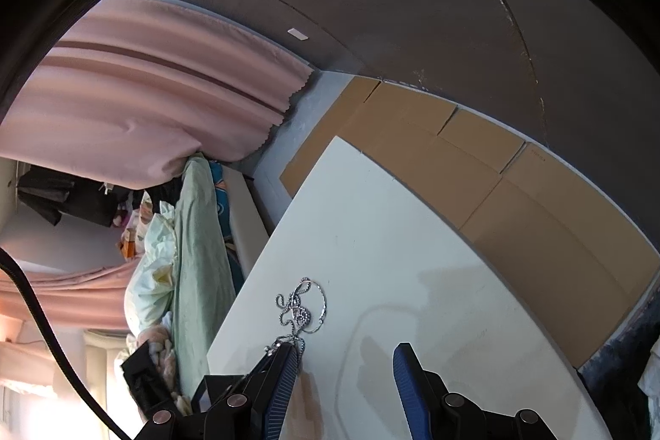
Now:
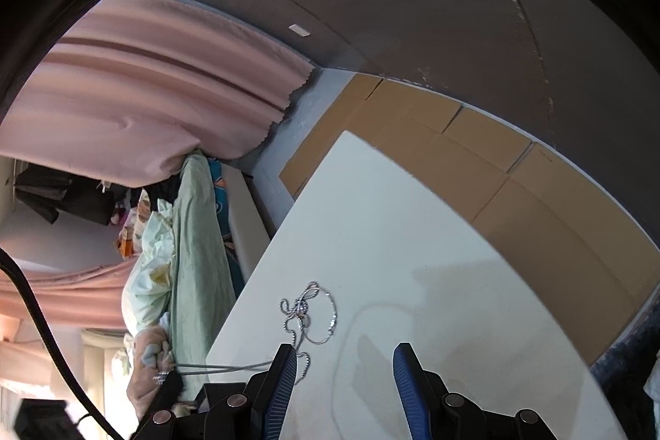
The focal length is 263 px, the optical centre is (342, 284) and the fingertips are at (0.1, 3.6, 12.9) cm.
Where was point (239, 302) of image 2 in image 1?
[238, 300]
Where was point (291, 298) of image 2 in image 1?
[286, 293]
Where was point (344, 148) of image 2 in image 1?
[335, 153]
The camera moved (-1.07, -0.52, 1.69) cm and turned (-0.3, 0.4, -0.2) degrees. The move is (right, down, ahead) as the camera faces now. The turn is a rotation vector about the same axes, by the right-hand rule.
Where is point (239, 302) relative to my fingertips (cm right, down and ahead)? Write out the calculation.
In image 1: (238, 300)
Lens distortion: small
Without the rotation = (238, 300) rotated by (0.3, -0.4, 0.2) degrees = (236, 298)
Parallax in y = 298 − 302 = -4 px, too small to triangulate
Depth by eye ≈ 34.2 cm
Right of the camera ≈ -14.2 cm
Down from the camera ≈ 2.5 cm
Offset = (right, down, depth) − fingertips = (-14.2, 2.5, 34.2) − (0.1, 3.6, 12.9) = (-14.3, -1.1, 21.3) cm
Would the fingertips close on that exact spot? no
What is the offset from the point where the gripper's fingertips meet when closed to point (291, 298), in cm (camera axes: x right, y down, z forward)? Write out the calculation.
In image 1: (286, 293)
Lens distortion: small
Without the rotation = (286, 293) rotated by (0.3, -0.4, 0.2) degrees = (284, 291)
Parallax in x = 284 − 291 = -7 px, too small to triangulate
Depth by eye ≈ 25.9 cm
Right of the camera = (x − centre x) × depth ÷ focal length = (291 − 342) × 25.9 ÷ 263 = -5.0 cm
Down from the camera = (y − centre y) × depth ÷ focal length = (298 − 284) × 25.9 ÷ 263 = 1.4 cm
Offset = (right, down, depth) − fingertips = (-5.0, 1.4, 25.9) − (0.1, 3.6, 12.9) = (-5.1, -2.2, 13.0) cm
Would the fingertips close on that exact spot? no
